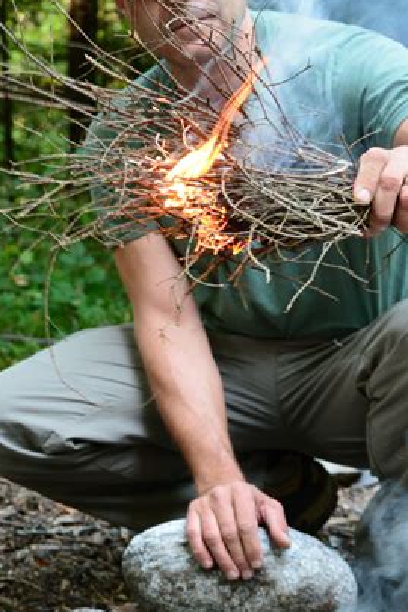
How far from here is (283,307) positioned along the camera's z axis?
3338 millimetres

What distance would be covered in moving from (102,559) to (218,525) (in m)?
1.07

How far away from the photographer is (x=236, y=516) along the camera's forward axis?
2.79 meters

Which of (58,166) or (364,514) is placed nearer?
(58,166)

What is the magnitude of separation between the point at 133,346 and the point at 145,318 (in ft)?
0.85

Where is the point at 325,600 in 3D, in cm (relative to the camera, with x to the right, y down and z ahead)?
(30, 73, 277)

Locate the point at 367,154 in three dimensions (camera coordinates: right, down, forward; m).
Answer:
(0.36, -0.33, 2.39)

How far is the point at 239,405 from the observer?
11.3ft

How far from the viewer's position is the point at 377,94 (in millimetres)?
2956

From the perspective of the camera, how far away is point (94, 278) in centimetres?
644

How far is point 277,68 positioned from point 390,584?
5.01 ft

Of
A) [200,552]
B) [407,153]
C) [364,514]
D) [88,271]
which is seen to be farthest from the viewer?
[88,271]

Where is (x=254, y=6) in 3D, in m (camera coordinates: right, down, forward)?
(0.17, -0.99, 3.54)

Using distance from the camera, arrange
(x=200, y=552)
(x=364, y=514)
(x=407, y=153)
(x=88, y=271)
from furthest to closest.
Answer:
(x=88, y=271), (x=364, y=514), (x=200, y=552), (x=407, y=153)

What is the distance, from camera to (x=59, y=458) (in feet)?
10.9

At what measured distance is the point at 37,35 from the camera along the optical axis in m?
13.8

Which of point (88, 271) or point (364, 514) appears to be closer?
point (364, 514)

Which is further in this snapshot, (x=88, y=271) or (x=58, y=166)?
(x=88, y=271)

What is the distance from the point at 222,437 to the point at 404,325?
590 mm

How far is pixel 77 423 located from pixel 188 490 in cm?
44

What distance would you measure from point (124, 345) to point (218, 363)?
0.32 m

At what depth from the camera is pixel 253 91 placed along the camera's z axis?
276 cm

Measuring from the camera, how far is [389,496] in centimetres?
310
